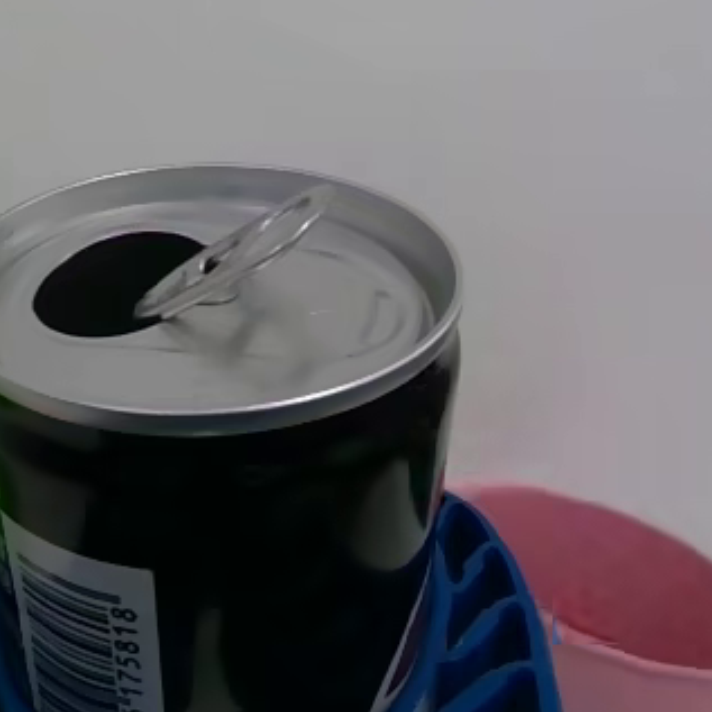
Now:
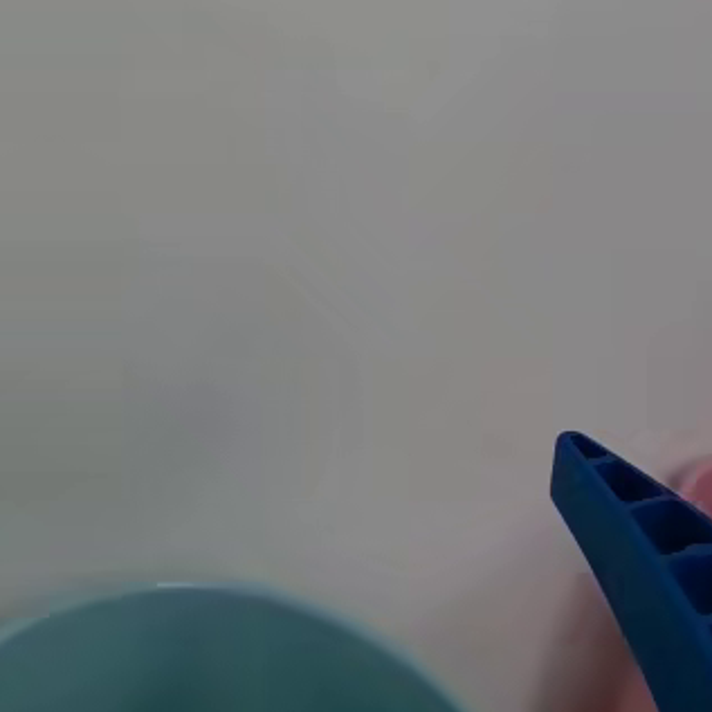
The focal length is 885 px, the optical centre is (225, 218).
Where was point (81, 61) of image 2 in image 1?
[31, 171]
